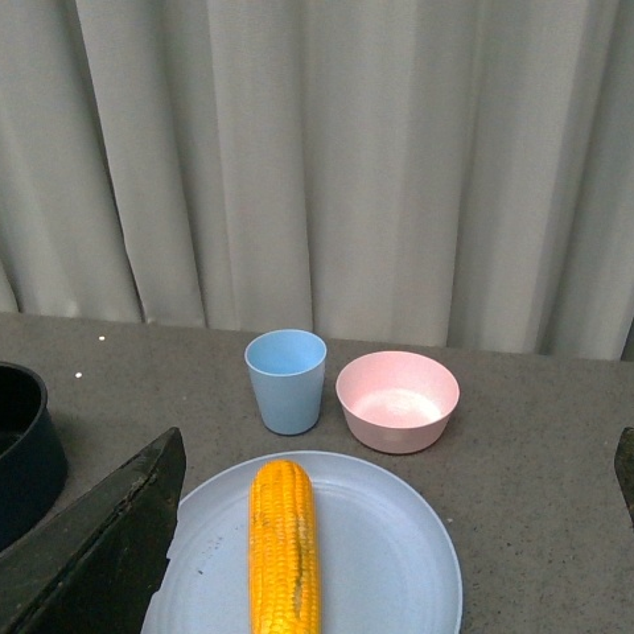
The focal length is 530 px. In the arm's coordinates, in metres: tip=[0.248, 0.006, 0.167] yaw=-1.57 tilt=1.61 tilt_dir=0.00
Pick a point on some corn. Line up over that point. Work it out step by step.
Corn: pixel (283, 544)
Spot straight below the gripper: below the image
Error right in the image ≈ -0.055 m
Error up in the image ≈ 0.163 m
Image right, in the arm's axes = (cos(yaw), sin(yaw)) = (cos(-1.57), sin(-1.57)) = (0.001, -1.000)
Image up, in the arm's axes = (-sin(yaw), cos(yaw)) = (1.000, 0.001)
Move = error right · image right + error up · image up = -0.055 · (0.001, -1.000) + 0.163 · (1.000, 0.001) = (0.163, 0.055) m
Target = tip + move = (0.248, 0.006) + (0.163, 0.055) = (0.411, 0.061) m
Length of the move = √(0.163² + 0.055²) = 0.172 m
Lined up to begin with (within 0.02 m)? 0.172 ≥ 0.02, so no
